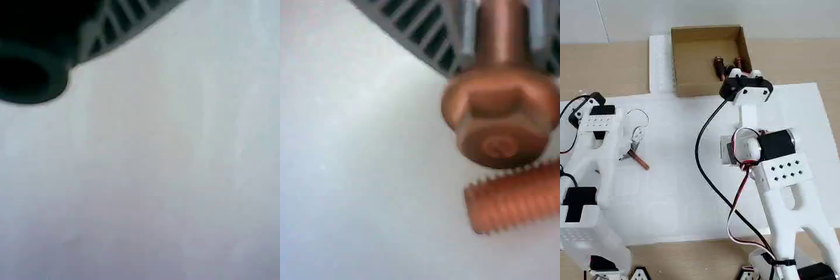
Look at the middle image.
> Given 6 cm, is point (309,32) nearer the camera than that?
No
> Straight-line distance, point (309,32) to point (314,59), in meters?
Roughly 0.010 m in a straight line.
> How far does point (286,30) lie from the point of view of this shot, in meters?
Approximately 0.108 m.
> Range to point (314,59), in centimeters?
I'd estimate 11.2 cm.
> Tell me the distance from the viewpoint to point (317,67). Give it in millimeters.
113 mm.
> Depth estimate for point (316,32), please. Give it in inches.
Estimated at 4.2 in.
